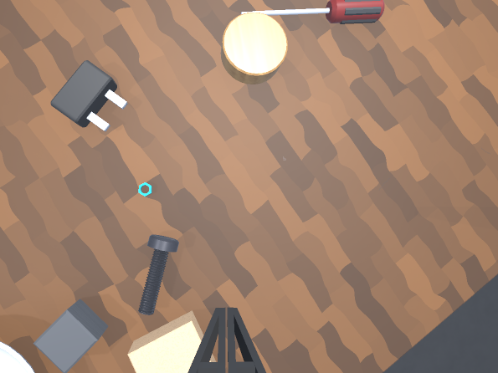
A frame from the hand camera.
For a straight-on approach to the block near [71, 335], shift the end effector 10.4 cm left and 8.2 cm down.
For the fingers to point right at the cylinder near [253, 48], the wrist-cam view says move up.
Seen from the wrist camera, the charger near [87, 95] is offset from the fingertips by 10.2 cm left.
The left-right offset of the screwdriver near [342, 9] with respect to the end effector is 9.7 cm right.
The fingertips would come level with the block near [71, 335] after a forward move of 10.6 cm.
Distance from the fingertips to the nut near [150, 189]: 17.1 cm.
